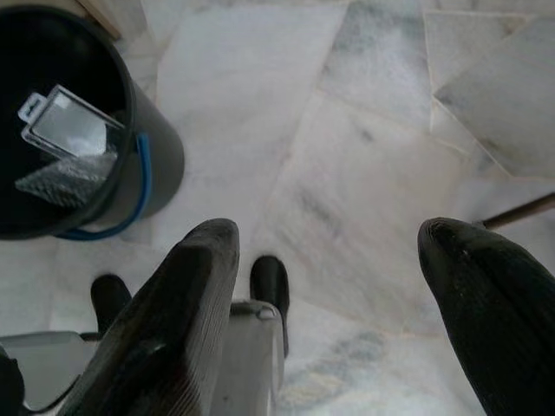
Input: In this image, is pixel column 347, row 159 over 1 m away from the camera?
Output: no
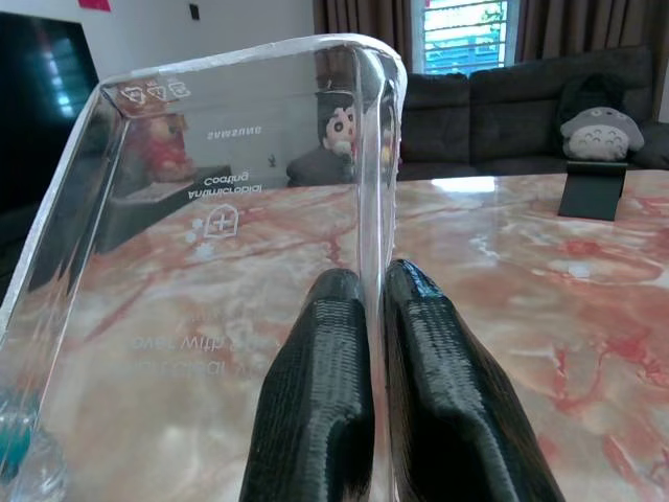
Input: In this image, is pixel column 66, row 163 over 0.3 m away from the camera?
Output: no
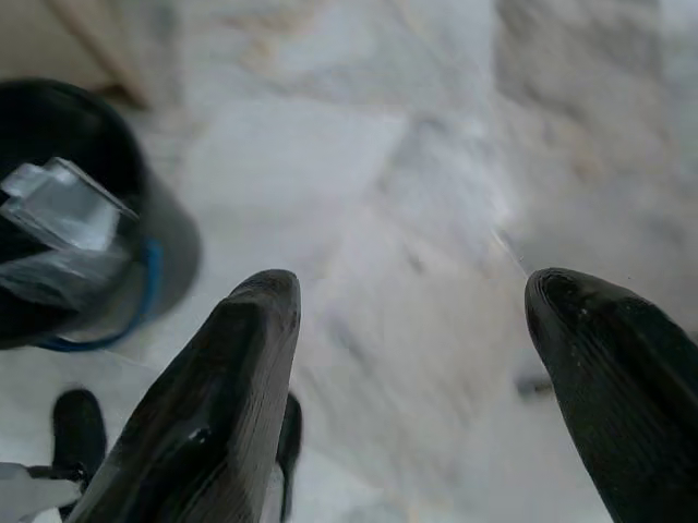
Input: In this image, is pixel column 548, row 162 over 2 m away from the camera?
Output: no
